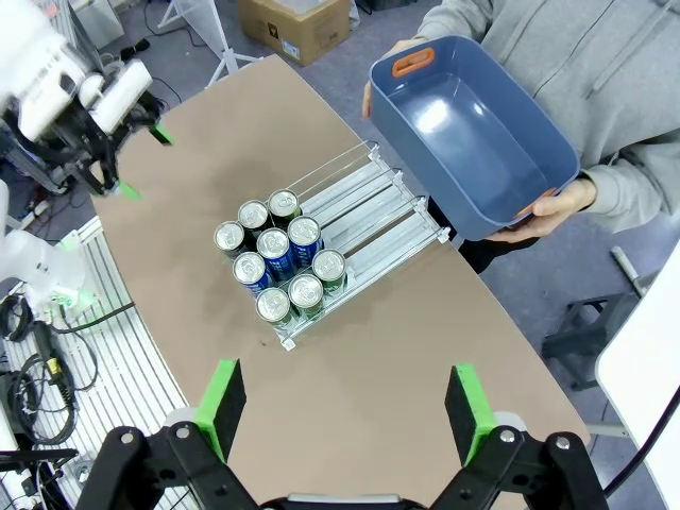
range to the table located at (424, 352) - 675 millimeters.
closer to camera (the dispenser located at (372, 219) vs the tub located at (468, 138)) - The tub.
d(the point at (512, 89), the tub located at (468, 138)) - 106 millimeters.
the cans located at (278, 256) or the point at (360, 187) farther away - The point at (360, 187).
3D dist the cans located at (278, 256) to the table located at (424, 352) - 317 millimeters.
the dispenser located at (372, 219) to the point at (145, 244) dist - 483 millimeters.
